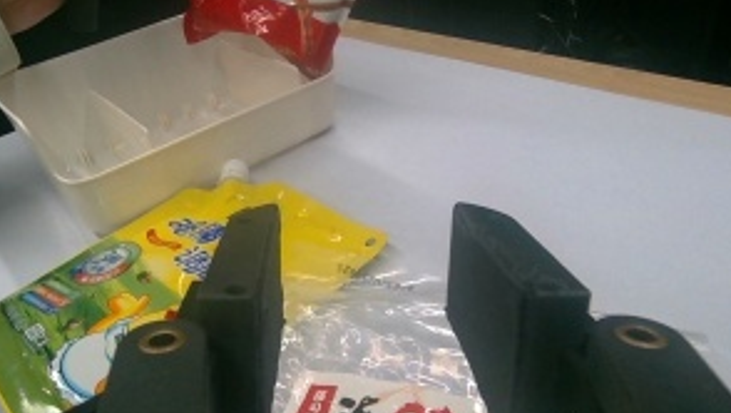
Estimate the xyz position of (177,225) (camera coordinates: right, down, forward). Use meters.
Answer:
(-0.120, 0.012, 0.335)

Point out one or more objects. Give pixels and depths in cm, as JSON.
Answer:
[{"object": "container", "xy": [167, 160], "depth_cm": 34.8}]

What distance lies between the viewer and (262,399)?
0.240 ft

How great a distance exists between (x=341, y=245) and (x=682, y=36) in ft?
5.794

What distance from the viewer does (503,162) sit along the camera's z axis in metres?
0.384

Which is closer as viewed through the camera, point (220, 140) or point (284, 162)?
point (220, 140)

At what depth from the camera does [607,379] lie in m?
0.065

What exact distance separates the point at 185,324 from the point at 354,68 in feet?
1.660

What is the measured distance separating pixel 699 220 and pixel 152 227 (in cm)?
32.2

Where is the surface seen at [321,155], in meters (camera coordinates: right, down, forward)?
(-0.034, -0.039, 0.416)

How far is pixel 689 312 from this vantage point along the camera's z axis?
0.867ft

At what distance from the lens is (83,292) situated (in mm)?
281

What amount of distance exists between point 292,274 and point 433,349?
0.092 metres

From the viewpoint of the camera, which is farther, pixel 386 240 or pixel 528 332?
pixel 386 240

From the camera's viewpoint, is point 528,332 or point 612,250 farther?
point 612,250

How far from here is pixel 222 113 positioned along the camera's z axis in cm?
49.5

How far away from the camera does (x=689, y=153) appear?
1.216 ft

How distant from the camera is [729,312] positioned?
0.263 meters
